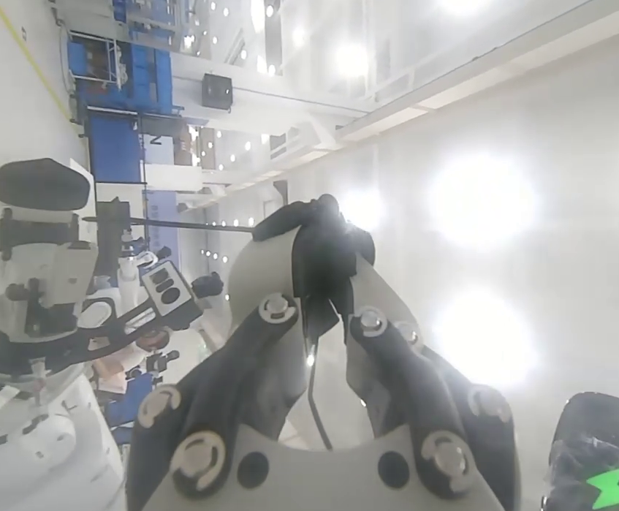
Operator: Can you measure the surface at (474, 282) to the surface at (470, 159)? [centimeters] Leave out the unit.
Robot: 164
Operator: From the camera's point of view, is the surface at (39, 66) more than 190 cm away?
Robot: Yes.
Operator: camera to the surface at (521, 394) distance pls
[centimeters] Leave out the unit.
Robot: 384
